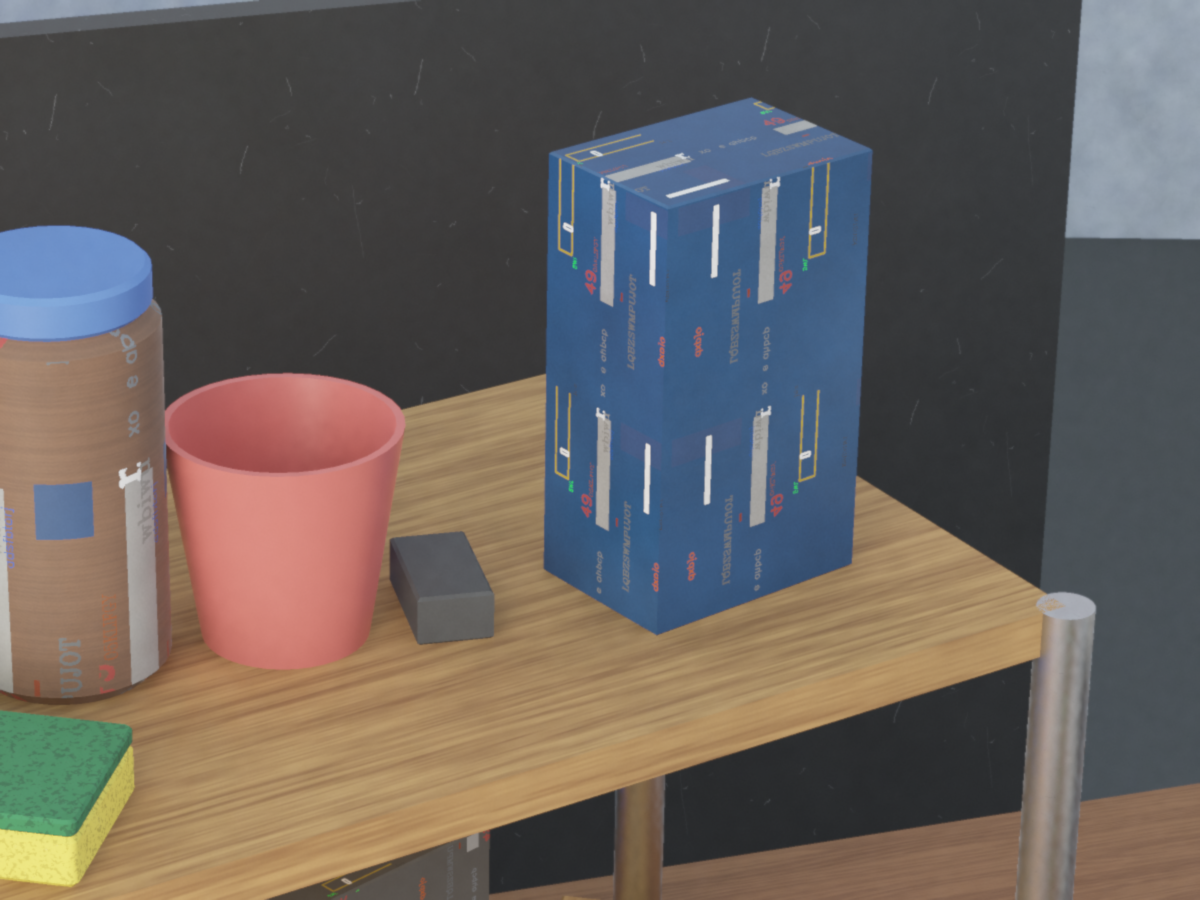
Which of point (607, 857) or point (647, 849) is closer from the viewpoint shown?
point (647, 849)

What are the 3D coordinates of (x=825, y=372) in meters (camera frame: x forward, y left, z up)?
(1.414, -0.078, 0.027)

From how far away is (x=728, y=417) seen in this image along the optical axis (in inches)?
54.76

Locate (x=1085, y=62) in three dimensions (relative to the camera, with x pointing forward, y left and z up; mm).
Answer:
(4425, -528, 422)

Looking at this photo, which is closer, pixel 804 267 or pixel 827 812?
pixel 804 267

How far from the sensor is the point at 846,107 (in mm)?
2003

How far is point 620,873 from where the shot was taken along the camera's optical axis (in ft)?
5.665

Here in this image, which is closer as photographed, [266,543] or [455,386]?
[266,543]

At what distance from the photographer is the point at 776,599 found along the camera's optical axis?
1.433 meters

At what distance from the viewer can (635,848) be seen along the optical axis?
1718 millimetres

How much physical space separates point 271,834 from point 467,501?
0.813 feet

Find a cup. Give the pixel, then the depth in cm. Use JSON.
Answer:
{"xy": [284, 531], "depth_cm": 134.8}

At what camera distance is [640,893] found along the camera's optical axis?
1.727 meters

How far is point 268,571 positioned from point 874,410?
30.25 inches

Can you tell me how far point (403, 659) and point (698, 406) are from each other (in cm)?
13.3

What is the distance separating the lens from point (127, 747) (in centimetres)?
128.9

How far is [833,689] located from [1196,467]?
2.643 metres

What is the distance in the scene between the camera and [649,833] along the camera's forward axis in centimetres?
171.5
